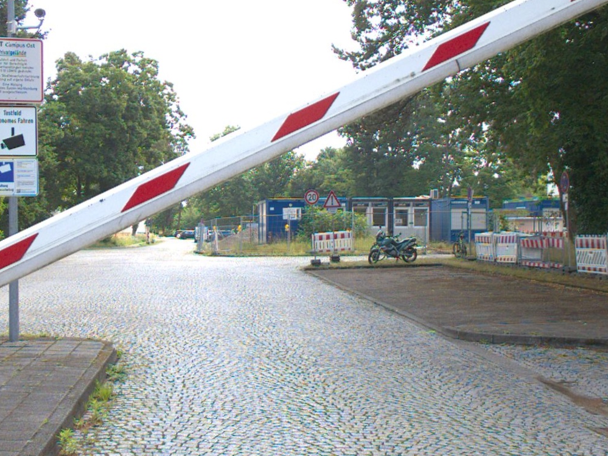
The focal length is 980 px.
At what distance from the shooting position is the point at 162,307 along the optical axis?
19.3m

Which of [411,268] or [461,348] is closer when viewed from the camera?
[461,348]

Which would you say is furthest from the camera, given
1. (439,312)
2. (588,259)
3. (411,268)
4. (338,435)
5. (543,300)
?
(411,268)

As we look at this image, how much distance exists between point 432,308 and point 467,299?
2.17 meters

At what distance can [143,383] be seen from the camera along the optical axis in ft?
32.3

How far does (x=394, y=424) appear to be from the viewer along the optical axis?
833 centimetres

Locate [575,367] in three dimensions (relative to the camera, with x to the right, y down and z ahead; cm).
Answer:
(335, 165, 1258)

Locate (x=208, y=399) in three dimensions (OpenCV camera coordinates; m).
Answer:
(-0.89, 1.52, 9.11)

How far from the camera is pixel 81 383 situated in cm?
868

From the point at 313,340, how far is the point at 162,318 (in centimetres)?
352

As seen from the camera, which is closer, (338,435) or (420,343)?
(338,435)

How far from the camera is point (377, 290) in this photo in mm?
26482

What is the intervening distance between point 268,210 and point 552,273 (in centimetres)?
2942

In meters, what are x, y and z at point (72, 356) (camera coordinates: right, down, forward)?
(-2.47, 1.31, 10.32)

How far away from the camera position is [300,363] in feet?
39.3

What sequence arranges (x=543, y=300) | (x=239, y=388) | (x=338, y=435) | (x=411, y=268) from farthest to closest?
(x=411, y=268) → (x=543, y=300) → (x=239, y=388) → (x=338, y=435)

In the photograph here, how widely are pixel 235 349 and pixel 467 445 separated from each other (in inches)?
229

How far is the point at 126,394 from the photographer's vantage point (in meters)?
9.12

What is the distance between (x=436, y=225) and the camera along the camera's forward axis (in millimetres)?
61602

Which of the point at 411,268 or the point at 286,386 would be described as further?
the point at 411,268

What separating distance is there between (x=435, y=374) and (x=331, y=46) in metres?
35.9

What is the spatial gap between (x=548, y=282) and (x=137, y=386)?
19436mm

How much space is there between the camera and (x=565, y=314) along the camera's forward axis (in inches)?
733
